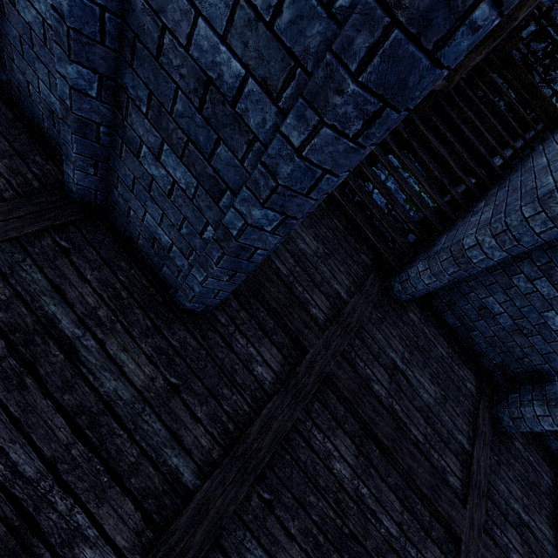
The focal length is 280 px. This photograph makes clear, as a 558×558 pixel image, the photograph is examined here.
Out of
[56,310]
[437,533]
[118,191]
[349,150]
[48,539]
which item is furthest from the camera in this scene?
[437,533]

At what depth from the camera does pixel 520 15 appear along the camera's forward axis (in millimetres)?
4305

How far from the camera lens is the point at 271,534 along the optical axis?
2453 mm

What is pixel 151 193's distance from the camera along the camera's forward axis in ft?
7.34

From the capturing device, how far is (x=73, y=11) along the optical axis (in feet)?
5.04

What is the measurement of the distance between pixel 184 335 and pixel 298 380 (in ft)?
4.57

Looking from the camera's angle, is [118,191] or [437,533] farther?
[437,533]

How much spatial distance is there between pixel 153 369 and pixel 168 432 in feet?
1.80

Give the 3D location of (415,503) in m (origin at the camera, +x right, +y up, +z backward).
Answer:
(1.65, -2.71, -3.37)

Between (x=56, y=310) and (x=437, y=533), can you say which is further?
(x=437, y=533)

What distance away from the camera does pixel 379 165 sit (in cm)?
739

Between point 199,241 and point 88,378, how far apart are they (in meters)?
1.45

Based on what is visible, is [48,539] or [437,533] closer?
[48,539]

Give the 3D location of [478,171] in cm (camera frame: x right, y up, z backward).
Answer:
(394, 213, -551)

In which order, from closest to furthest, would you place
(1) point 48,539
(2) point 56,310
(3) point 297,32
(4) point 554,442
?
(3) point 297,32, (1) point 48,539, (2) point 56,310, (4) point 554,442

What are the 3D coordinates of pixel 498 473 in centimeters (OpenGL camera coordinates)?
(347, -308, -441)

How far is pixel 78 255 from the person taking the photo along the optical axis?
2621 millimetres

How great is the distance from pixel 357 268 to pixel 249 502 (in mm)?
3589

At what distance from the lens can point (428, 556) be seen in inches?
124

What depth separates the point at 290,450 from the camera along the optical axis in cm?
286

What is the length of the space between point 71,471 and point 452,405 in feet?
16.7

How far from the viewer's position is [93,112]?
2.01 m

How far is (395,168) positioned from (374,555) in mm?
5692
